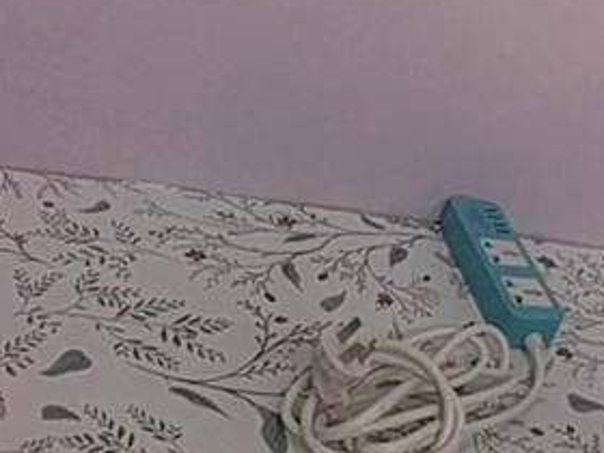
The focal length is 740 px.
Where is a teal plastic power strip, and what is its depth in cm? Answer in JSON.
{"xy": [503, 277], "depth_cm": 56.5}
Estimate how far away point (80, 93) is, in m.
0.517
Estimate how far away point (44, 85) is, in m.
0.504
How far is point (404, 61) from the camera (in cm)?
55.9
